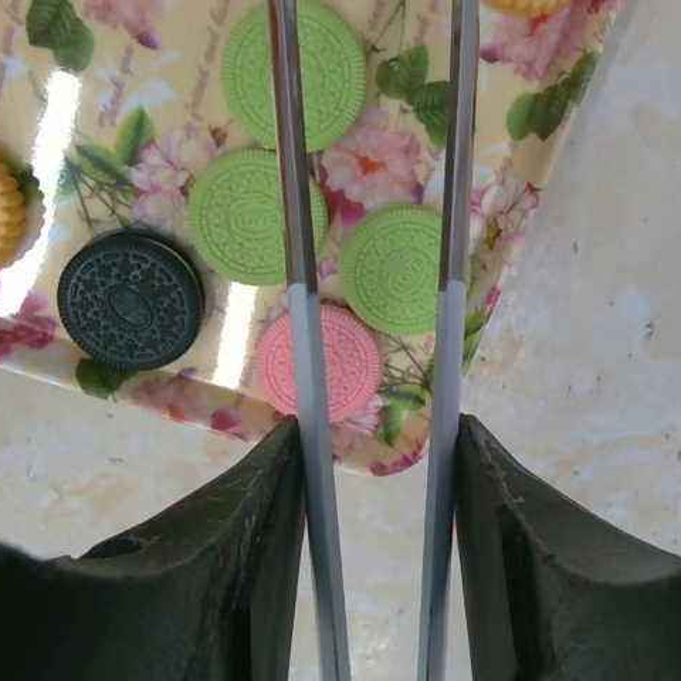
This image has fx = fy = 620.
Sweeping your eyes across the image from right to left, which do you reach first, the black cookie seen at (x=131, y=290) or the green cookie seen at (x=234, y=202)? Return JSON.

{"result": "the green cookie"}

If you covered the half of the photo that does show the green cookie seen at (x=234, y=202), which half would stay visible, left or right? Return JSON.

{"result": "right"}

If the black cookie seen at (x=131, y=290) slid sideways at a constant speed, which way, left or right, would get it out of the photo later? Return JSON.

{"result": "right"}

